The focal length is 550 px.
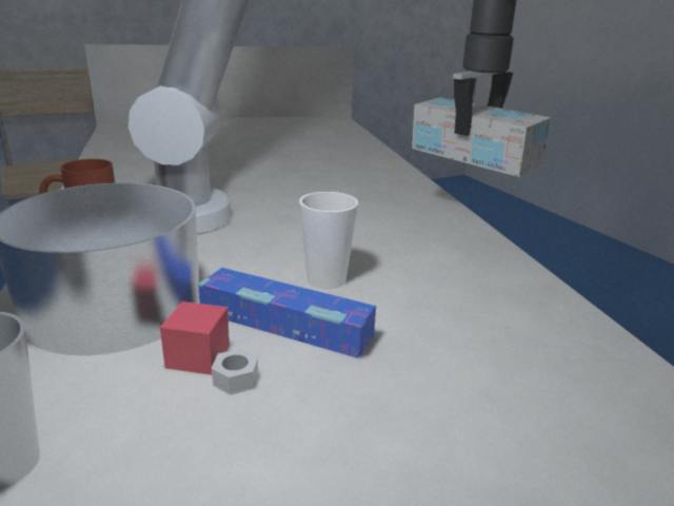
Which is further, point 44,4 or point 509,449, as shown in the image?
point 44,4

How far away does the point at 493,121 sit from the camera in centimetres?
74.5

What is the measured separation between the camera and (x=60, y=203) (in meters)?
0.650

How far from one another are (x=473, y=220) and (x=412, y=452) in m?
0.541

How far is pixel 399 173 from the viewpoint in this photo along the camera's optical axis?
1.143 meters

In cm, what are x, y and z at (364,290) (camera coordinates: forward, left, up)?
(68.8, -3.5, -4.7)

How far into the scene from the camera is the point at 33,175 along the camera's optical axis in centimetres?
225.4

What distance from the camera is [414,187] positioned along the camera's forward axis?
1.065m

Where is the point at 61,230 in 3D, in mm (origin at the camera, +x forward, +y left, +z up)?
(660, 330, 27)

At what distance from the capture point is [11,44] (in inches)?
96.07

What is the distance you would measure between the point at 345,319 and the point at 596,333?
290 mm

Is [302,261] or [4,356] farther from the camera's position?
[302,261]

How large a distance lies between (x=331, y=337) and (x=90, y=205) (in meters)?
0.347

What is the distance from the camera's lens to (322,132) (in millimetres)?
1452

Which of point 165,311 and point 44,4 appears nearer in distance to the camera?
point 165,311

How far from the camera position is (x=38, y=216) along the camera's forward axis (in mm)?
631

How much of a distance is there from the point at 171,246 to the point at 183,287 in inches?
2.23
